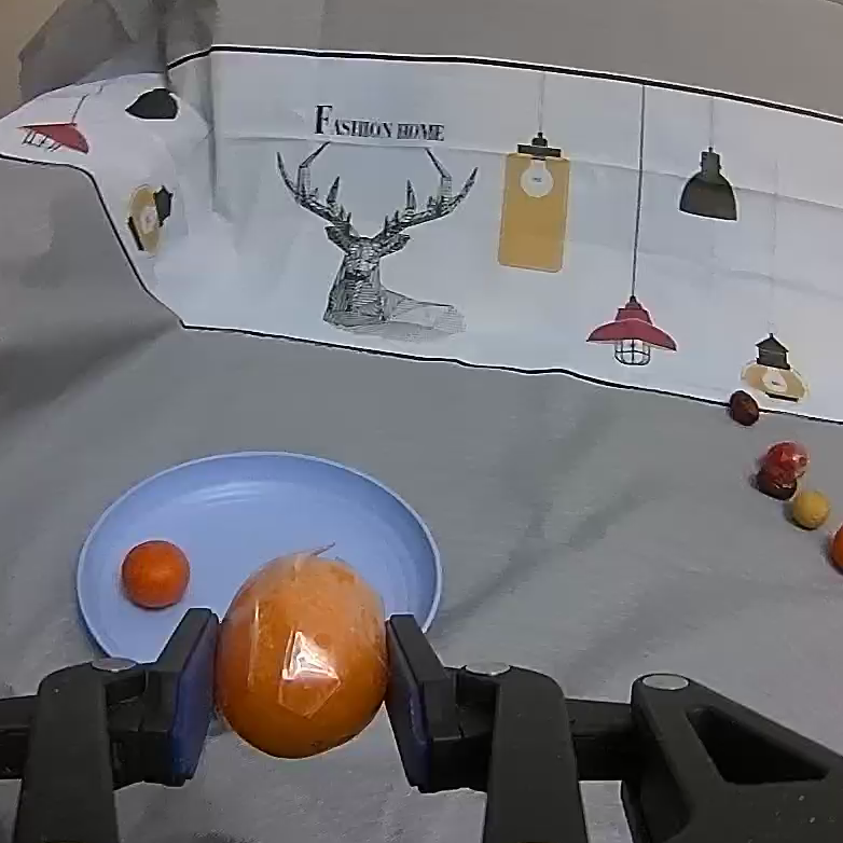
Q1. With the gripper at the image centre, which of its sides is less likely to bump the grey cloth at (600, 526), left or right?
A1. Left.

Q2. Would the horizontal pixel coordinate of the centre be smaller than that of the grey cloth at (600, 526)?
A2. Yes.

